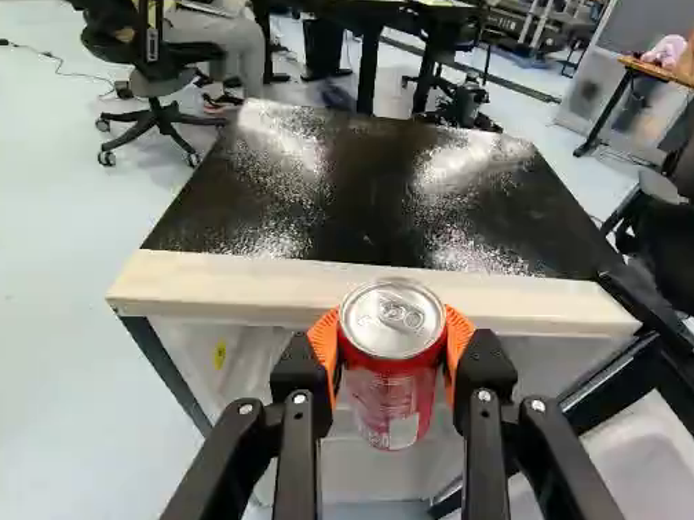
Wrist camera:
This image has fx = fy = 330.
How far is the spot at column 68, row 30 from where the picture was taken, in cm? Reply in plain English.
The spot at column 68, row 30 appears at a camera distance of 339.2 cm.
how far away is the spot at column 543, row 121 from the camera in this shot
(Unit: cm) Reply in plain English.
The distance from the camera to the spot at column 543, row 121 is 299.3 cm.
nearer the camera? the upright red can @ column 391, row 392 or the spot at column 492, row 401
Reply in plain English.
Comparing how far the upright red can @ column 391, row 392 and the spot at column 492, row 401 are from the camera, the nearer is the spot at column 492, row 401.
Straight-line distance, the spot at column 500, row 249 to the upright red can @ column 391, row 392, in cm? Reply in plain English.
Straight-line distance, the spot at column 500, row 249 to the upright red can @ column 391, row 392: 21.4 cm.
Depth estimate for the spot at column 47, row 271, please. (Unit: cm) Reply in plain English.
Seen from the camera, the spot at column 47, row 271 lies at a depth of 130.6 cm.
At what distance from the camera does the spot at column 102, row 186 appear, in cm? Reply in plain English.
The estimated depth of the spot at column 102, row 186 from the camera is 169.3 cm.
